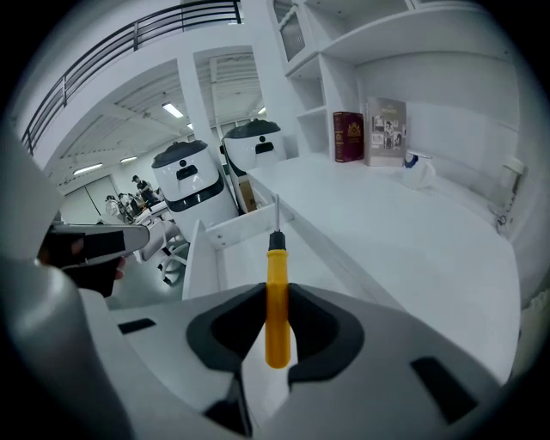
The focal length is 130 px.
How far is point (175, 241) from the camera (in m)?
1.62
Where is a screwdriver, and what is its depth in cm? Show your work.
Location: (277, 283)
Edges: (266, 282), (288, 282)
Span in the image = 288 - 266 = 22 px
True span: about 1.8 cm
Distance from the camera = focal length * true span / span in the image = 130 * 1.8 / 22 = 10.6 cm
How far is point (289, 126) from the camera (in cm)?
121.9
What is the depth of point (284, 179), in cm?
46.0
